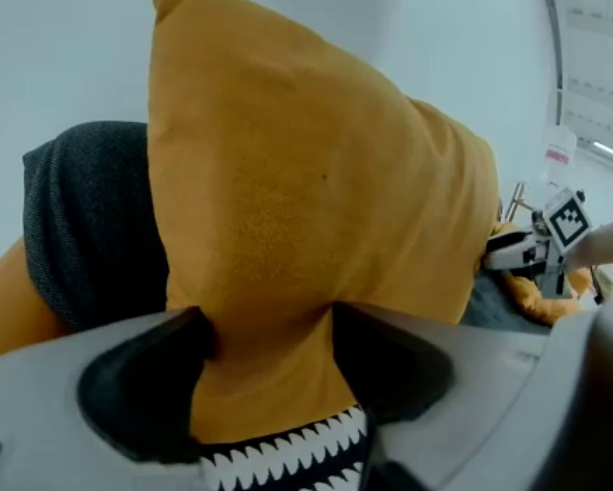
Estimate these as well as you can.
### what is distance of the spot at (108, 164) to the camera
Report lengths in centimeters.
12.8 centimeters

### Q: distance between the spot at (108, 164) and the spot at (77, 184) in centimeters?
3.4 centimeters

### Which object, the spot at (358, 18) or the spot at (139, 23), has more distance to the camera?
the spot at (358, 18)

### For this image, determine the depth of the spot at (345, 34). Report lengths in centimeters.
21.3 centimeters

